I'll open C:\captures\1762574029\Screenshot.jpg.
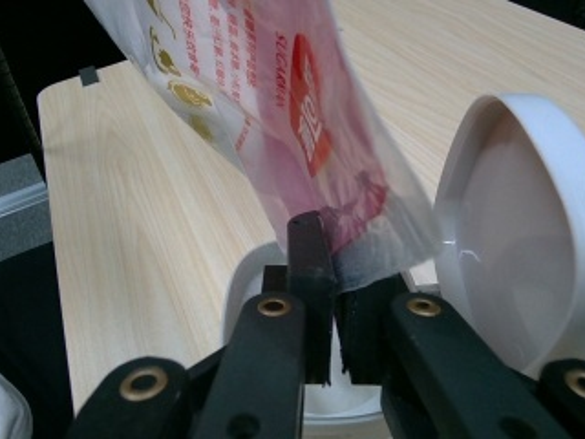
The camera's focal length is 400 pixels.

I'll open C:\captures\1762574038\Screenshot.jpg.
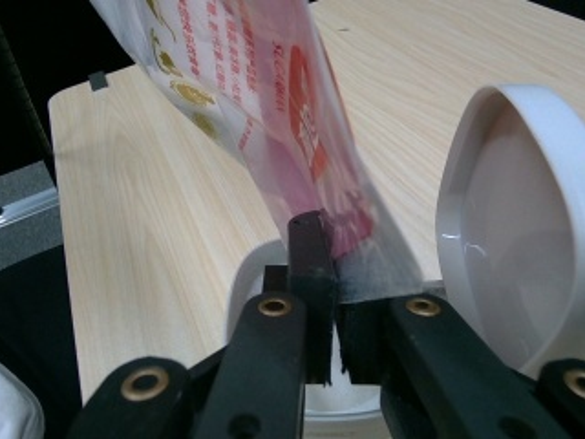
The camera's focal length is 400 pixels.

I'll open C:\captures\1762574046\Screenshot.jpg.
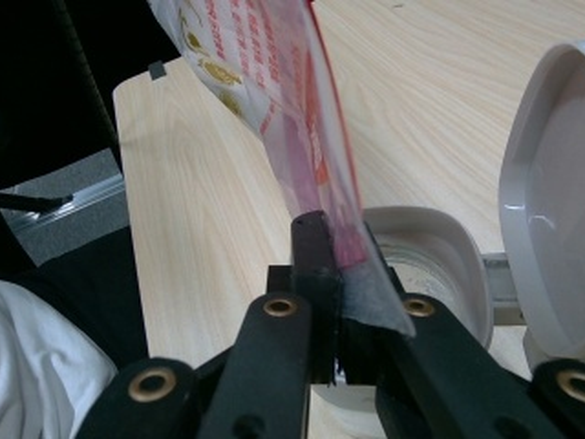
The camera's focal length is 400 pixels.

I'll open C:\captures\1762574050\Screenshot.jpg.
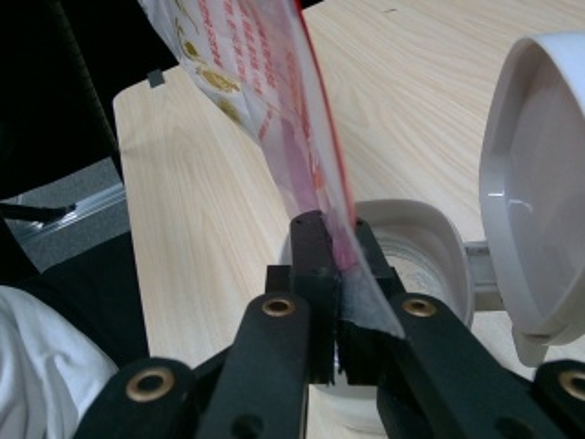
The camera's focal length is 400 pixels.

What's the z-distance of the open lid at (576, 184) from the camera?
9.9 cm
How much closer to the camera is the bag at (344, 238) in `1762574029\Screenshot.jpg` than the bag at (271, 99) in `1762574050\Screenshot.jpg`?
2.4 cm
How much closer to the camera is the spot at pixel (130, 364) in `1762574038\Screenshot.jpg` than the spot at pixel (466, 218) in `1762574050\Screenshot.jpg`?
22.0 cm
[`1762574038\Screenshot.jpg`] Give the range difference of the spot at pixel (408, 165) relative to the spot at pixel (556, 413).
28.0 cm
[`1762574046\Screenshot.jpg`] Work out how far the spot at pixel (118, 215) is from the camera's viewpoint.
129.7 cm
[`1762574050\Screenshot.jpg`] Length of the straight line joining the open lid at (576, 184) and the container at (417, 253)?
8.6 cm
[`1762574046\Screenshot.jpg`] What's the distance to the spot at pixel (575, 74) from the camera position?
10.9 cm
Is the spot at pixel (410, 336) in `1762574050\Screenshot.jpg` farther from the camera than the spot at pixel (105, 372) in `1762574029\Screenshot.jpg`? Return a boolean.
false
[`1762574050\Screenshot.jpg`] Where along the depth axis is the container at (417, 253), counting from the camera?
18.1 cm
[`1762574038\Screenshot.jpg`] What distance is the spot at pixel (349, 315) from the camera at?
8.1 cm
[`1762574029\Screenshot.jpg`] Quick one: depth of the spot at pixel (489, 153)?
12.5 cm
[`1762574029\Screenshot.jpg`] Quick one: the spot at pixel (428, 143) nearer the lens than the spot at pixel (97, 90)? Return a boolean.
true
